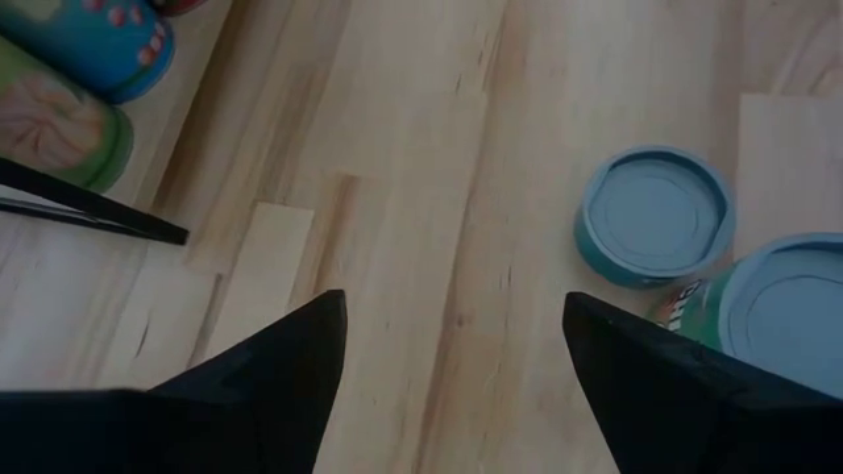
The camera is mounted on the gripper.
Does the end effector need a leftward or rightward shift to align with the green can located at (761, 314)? right
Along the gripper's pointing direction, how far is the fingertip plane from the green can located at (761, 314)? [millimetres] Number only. 27
